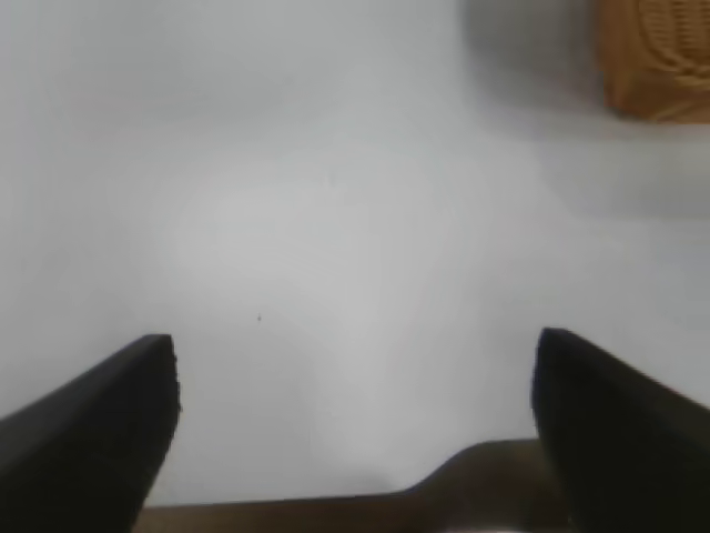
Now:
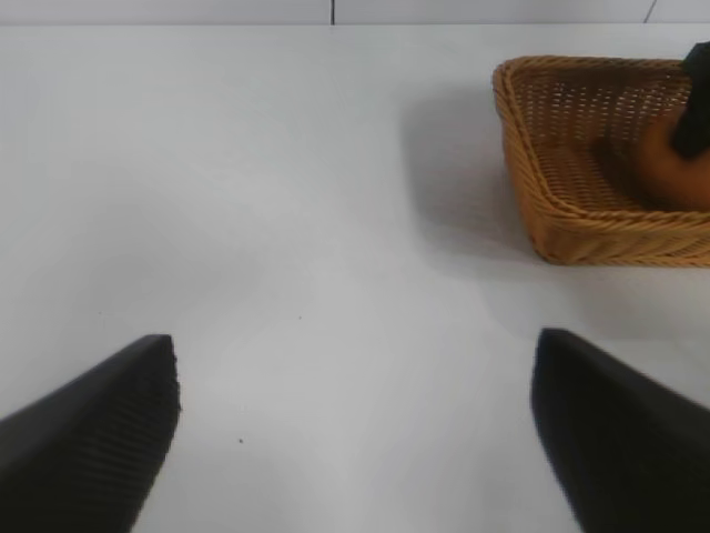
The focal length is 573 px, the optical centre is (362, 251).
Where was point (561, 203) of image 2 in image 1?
[665, 53]
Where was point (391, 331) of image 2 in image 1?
[428, 197]
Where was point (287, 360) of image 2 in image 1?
[310, 227]
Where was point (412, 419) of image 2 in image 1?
[446, 299]
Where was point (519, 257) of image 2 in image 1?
[588, 108]
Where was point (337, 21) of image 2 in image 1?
out of view
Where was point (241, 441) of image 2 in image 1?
[258, 318]
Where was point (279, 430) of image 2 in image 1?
[300, 305]
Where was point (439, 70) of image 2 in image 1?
out of view
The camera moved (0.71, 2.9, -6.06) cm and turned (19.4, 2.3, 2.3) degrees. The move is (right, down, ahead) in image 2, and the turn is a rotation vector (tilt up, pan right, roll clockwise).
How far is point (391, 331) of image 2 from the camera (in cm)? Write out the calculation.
In image 1: (428, 197)
Lens distortion: small
With the camera's turn undone = (428, 197) rotated by (-19.4, -2.3, -2.3) degrees = (408, 392)
Disparity in y = 392 − 331 = 61 px
Pixels from centre = 392 − 251 = 141 px
Depth = (focal length × move down − pixels from centre × move ahead) / disparity = (573 × 2.9 − 141 × (-6.06)) / 61 = (1661.7 − (-854.46)) / 61 = 2516.16 / 61 = 41.2 cm
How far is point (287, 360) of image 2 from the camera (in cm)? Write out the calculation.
In image 1: (310, 227)
Lens distortion: small
With the camera's turn undone = (310, 227) rotated by (-19.4, -2.3, -2.3) degrees = (287, 429)
Disparity in y = 429 − 360 = 69 px
Pixels from centre = 429 − 251 = 178 px
Depth = (focal length × move down − pixels from centre × move ahead) / disparity = (573 × 2.9 − 178 × (-6.06)) / 69 = (1661.7 − (-1078.68)) / 69 = 2740.38 / 69 = 39.7 cm
